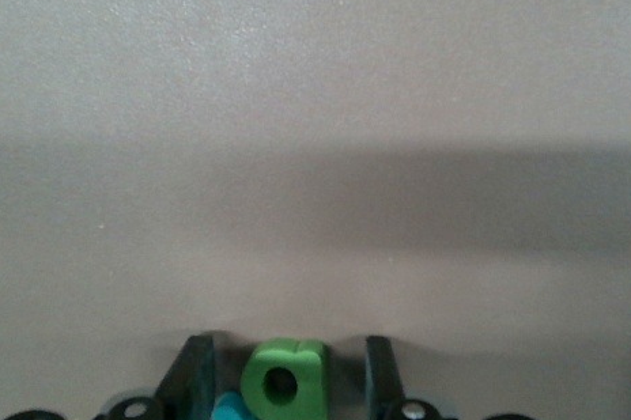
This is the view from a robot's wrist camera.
To aim at the green letter @ (288, 389), where should the TCP go, across and up or down in cm? Format: JSON Positive means right and down. -> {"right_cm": -0.1, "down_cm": 0.4}
